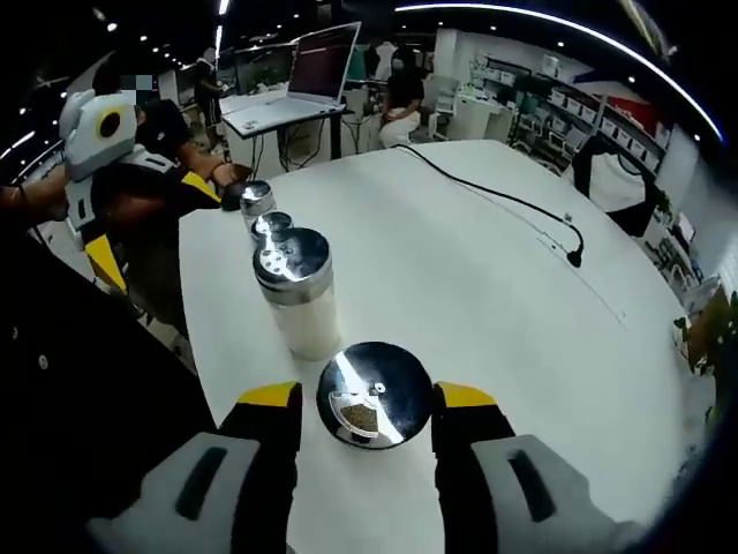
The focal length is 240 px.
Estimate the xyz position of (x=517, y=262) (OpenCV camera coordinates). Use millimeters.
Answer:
(241, -23, 332)

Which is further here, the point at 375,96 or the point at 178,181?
the point at 375,96

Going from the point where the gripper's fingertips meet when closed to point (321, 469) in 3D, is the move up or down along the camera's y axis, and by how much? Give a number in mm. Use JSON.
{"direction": "down", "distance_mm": 109}

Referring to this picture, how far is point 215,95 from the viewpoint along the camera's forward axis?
86.50 inches

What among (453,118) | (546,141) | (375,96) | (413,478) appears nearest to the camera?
(413,478)

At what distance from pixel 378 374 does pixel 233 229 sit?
1.168ft

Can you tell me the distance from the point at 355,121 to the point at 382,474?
6.910 ft

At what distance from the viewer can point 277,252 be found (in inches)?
5.97

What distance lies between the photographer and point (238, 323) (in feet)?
0.81

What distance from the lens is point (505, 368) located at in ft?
0.73

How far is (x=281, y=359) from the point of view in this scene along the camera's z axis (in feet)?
0.73

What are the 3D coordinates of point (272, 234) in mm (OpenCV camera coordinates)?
(-66, -30, 163)

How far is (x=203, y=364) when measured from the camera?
0.686 ft

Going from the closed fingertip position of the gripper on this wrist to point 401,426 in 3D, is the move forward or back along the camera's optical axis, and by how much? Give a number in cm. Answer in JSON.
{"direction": "back", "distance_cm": 3.7}

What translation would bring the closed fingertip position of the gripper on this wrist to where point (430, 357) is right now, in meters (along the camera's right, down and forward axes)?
(0.055, 0.027, 0.106)

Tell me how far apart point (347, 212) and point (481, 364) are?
11.72 inches

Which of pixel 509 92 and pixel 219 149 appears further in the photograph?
pixel 509 92

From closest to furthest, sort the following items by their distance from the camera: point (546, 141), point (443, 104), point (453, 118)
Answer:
point (443, 104) → point (453, 118) → point (546, 141)

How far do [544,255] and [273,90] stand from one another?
9.599ft

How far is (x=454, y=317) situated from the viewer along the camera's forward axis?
0.27 metres

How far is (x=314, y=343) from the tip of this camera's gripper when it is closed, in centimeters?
9.3

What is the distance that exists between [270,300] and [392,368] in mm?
91

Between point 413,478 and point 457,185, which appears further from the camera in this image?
point 457,185

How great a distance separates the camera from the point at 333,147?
737mm

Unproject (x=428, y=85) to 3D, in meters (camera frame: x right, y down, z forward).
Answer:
(0.646, -1.969, 1.875)

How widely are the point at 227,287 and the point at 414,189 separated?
1.229 ft

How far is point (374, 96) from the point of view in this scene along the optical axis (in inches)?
66.97
